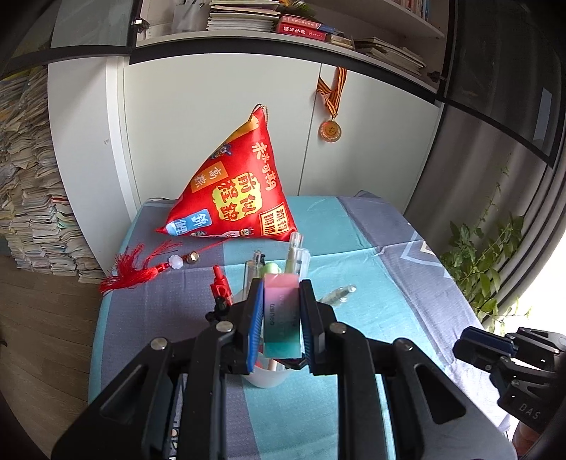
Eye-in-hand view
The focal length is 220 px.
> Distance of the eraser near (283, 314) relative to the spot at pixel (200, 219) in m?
about 0.185 m
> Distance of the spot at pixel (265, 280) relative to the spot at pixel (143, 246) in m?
about 0.274 m
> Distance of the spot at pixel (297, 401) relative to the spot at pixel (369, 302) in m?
about 0.167 m
